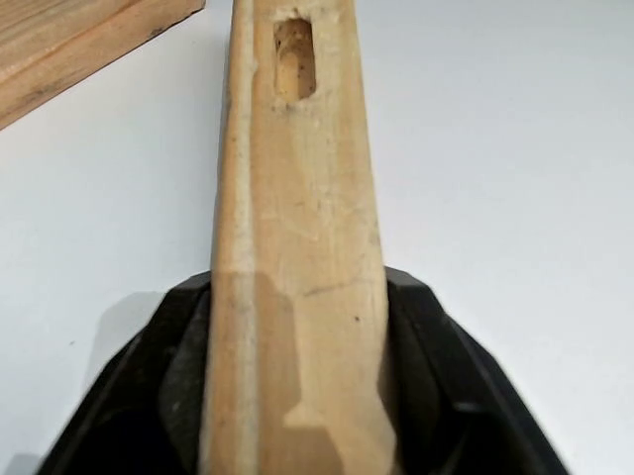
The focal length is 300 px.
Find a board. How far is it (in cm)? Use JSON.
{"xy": [298, 395], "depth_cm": 6.6}
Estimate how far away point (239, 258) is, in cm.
7.6
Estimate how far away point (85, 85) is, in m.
0.16
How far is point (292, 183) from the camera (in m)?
0.08
